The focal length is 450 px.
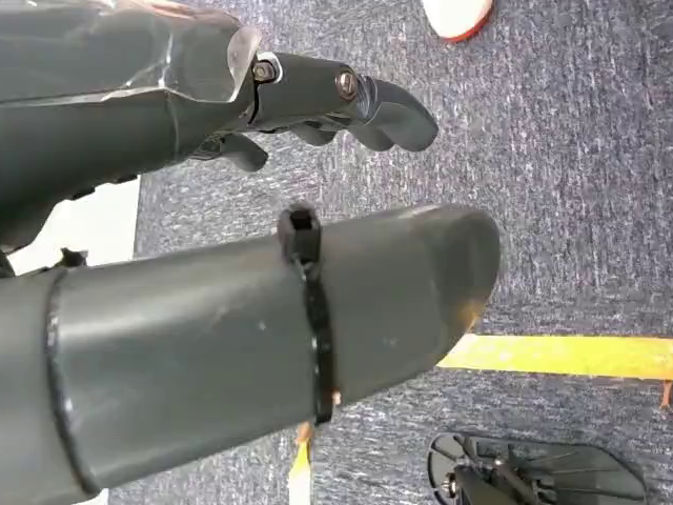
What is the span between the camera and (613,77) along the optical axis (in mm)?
547

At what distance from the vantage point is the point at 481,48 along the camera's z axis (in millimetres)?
656

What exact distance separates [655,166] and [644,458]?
31.6cm

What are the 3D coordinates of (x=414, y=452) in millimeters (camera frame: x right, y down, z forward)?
(109, 281, 631)

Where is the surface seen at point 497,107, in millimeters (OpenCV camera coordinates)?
(223, -200, 630)

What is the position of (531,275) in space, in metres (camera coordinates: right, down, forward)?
(0.245, 0.029, 0.573)

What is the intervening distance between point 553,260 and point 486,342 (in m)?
0.134

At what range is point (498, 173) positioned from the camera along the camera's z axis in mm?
616

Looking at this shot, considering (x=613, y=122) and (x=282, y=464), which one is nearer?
(x=613, y=122)

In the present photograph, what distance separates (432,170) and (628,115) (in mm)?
248

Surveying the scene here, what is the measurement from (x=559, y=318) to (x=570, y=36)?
1.181ft

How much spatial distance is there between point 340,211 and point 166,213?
0.525 metres

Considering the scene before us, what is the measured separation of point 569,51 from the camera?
1.911 ft

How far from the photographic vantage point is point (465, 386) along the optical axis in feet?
1.976

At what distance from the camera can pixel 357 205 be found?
2.468 feet

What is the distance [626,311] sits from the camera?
1.665ft

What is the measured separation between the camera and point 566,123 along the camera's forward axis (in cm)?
57.3

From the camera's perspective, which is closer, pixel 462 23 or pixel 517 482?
pixel 517 482

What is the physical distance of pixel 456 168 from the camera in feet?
2.146

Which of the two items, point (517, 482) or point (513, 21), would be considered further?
point (513, 21)

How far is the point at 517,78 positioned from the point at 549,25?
7.5 centimetres
